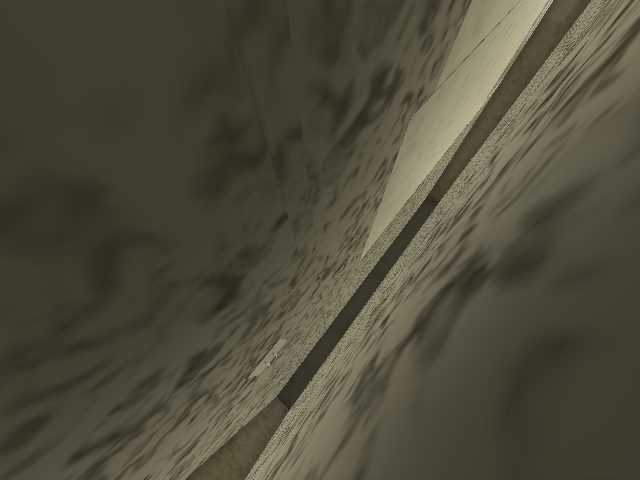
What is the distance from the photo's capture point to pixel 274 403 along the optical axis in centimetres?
121.6

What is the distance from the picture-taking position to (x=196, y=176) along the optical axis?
91mm

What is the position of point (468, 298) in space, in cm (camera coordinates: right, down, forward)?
(4.2, 1.7, 6.7)

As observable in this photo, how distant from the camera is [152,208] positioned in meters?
0.084

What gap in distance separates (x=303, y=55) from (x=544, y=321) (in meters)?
0.117

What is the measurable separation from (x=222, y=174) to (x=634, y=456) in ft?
0.376

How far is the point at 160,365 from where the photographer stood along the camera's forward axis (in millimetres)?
150

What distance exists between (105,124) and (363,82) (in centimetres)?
13.8

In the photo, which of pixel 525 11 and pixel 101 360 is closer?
pixel 101 360

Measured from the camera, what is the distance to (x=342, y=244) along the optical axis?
0.376m

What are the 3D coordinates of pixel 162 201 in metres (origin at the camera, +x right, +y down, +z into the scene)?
(-0.058, -0.014, 0.086)

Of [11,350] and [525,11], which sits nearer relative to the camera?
[11,350]

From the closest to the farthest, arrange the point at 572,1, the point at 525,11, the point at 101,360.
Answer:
the point at 101,360, the point at 525,11, the point at 572,1

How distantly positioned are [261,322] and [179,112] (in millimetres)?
241

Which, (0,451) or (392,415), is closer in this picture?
(392,415)

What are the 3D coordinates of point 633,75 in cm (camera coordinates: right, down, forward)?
(8.7, -4.6, 6.5)

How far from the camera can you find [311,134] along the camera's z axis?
13.5cm

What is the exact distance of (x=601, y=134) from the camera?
0.193ft

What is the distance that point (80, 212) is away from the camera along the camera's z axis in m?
0.067

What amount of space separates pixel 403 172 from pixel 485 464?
1.496 feet

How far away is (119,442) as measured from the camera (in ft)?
0.544

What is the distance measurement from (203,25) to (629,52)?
14.0 centimetres

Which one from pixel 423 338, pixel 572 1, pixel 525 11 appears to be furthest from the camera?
pixel 572 1
